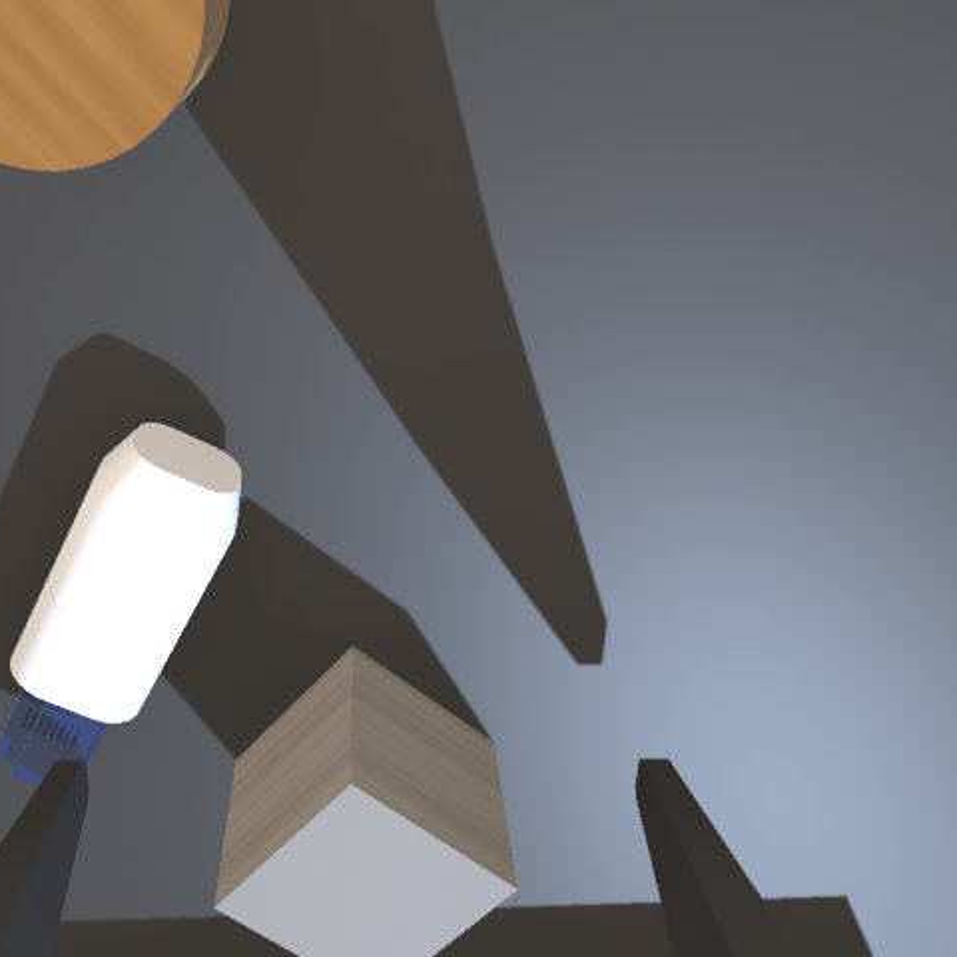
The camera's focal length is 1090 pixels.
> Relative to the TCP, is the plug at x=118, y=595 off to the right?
no
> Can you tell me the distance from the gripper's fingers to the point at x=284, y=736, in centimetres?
It measures 1.3cm.
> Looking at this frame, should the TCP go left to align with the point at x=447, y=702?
no
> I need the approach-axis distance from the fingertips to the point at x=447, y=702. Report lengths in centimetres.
Approx. 1.2cm.
